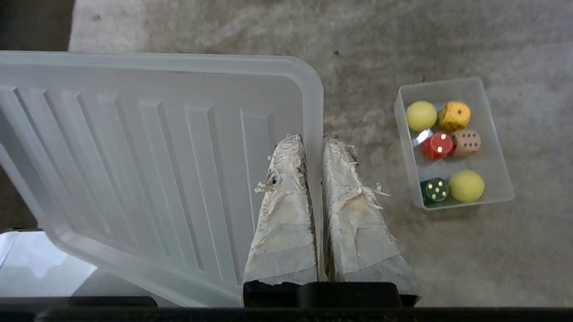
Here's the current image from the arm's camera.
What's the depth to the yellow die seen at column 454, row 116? The yellow die seen at column 454, row 116 sits about 62.5 cm away.
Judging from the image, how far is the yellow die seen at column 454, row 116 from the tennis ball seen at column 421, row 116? About 7.2 cm, straight-line.
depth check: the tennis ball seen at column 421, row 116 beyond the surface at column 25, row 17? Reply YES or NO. NO.
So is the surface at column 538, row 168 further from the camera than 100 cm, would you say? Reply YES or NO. NO.
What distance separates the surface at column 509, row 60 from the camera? Its depth is about 70.7 cm.
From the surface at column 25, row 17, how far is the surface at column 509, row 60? Straight line: 131.5 cm.
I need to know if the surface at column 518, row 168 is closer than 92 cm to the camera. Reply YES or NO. YES.
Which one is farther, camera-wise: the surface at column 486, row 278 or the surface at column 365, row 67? It's the surface at column 365, row 67.
